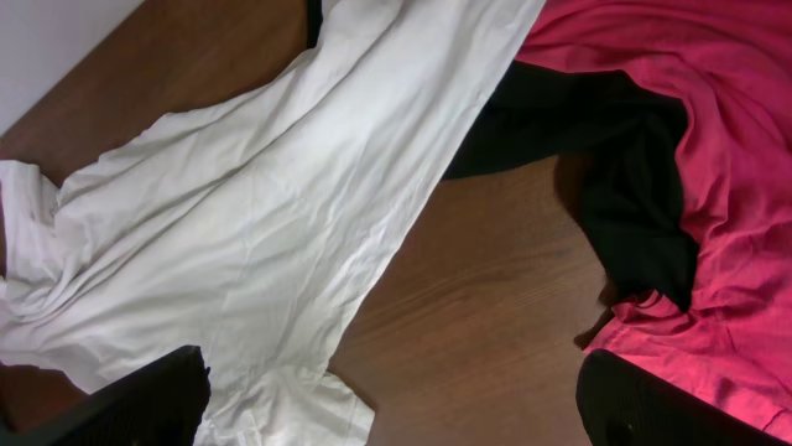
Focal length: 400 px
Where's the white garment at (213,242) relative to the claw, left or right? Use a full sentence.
Relative to the gripper, the white garment at (213,242) is on the left.
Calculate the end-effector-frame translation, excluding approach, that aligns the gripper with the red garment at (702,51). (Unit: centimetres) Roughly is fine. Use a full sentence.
The planar move that aligns the end effector with the red garment at (702,51) is 21 centimeters to the right and 6 centimeters up.
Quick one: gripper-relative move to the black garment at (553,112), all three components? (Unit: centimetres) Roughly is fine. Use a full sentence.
Measured from the fingertips in the gripper frame, the black garment at (553,112) lies 13 centimeters to the right, 2 centimeters up and 26 centimeters forward.
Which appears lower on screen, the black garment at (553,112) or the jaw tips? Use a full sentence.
In the image, the jaw tips appear lower than the black garment at (553,112).
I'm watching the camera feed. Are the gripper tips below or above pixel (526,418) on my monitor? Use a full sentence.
The gripper tips appear above pixel (526,418) in the shot.
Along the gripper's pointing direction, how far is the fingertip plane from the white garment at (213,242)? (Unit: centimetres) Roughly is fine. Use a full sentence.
The white garment at (213,242) lies ahead of the gripper tips, along the gripper axis, by 31 centimeters.
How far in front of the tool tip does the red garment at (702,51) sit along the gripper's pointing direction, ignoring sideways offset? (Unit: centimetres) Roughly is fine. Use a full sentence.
For the fingertips to be even with the red garment at (702,51), the arm must advance 23 centimeters.
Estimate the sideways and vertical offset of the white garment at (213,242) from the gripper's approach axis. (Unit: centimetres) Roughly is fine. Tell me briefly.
Move 19 centimeters to the left and 13 centimeters down.
